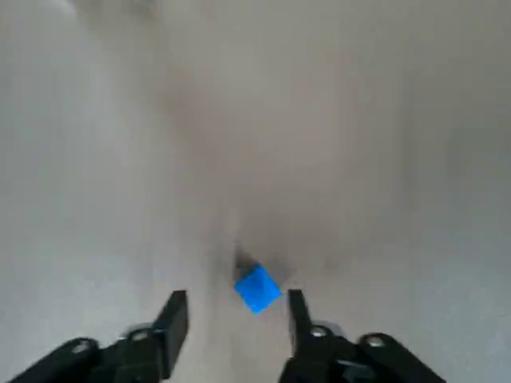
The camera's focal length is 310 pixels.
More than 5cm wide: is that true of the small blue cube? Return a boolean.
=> False
